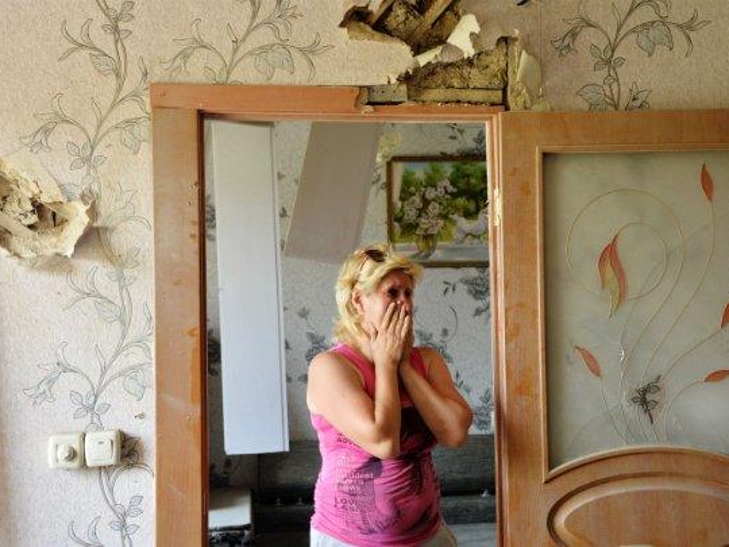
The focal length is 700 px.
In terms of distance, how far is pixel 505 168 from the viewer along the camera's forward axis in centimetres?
169

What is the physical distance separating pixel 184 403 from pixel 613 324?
3.43ft

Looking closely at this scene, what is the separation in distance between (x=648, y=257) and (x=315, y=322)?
6.09 ft

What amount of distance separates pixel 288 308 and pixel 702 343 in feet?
6.45

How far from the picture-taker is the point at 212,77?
1697 mm

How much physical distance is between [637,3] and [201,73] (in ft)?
3.64

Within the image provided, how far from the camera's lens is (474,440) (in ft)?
10.3

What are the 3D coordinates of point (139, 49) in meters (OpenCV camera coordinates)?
(-0.53, -0.53, 1.69)

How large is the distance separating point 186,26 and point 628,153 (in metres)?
1.11

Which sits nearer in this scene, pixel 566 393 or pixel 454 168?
pixel 566 393

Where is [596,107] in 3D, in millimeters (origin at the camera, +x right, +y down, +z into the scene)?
(587, -421, 1771)

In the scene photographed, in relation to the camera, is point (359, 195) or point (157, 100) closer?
point (157, 100)

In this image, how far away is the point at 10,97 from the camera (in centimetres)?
167

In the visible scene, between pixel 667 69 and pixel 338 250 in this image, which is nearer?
pixel 667 69

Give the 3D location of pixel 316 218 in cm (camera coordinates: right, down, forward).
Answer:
(-21, -25, 317)

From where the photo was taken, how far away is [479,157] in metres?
3.28

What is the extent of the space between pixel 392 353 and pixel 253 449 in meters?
1.57

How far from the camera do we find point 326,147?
2.97m

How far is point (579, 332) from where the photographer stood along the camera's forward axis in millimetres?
1710

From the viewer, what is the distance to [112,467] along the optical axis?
1.67 m

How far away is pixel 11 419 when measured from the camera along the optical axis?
1662 mm
